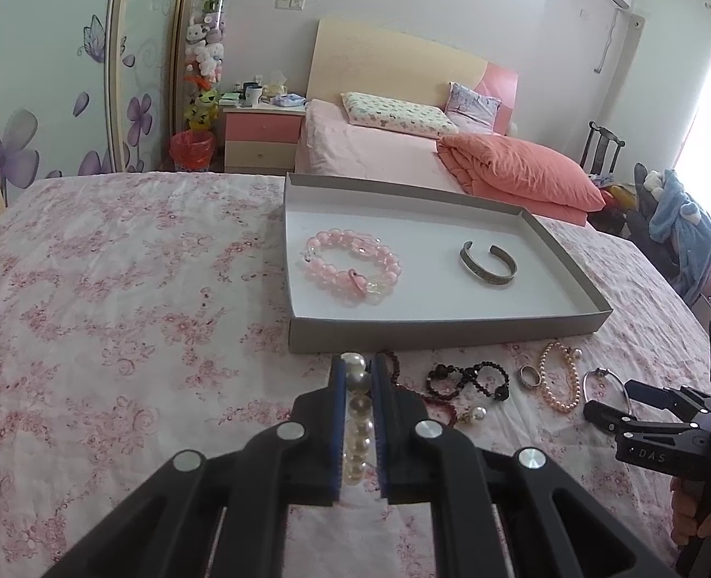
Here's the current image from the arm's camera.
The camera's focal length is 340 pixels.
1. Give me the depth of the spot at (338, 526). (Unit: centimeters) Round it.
14 centimeters
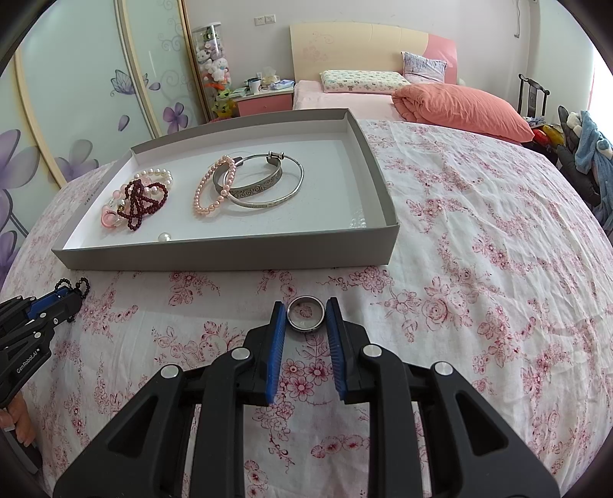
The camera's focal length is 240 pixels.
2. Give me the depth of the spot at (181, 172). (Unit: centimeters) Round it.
24 centimeters
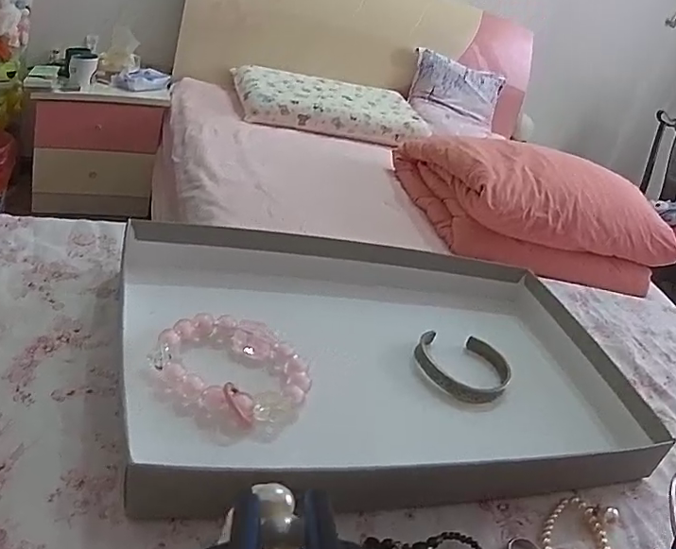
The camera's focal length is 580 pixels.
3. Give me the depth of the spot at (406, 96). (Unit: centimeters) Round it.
236 centimeters
